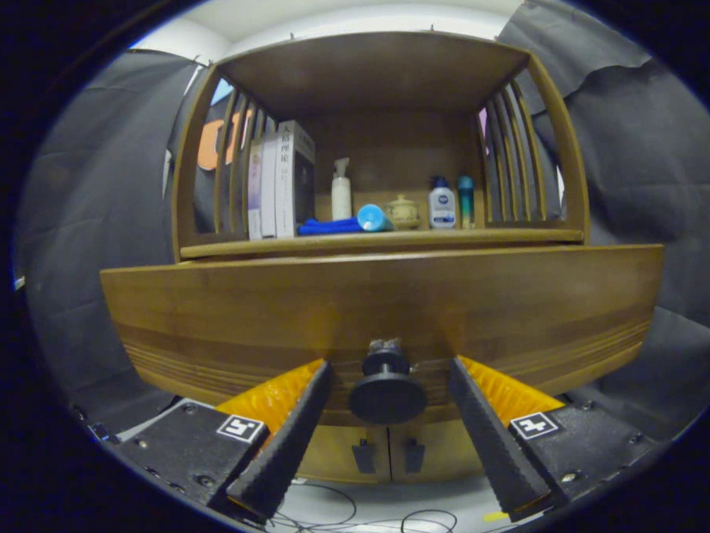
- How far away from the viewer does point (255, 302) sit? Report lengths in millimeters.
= 146
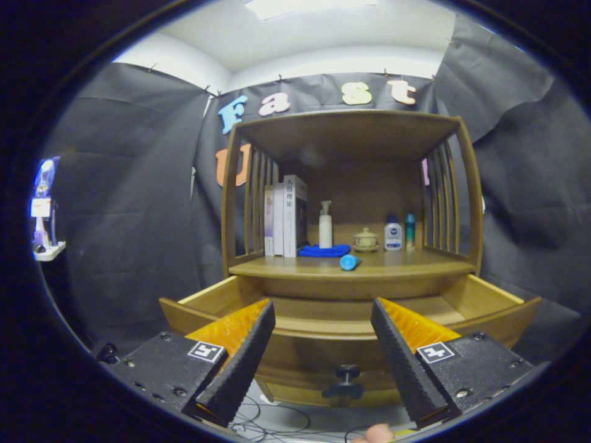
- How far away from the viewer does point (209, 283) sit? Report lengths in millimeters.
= 1207
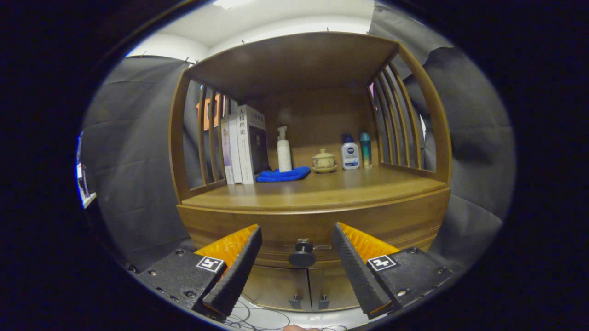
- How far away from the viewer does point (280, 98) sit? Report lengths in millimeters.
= 534
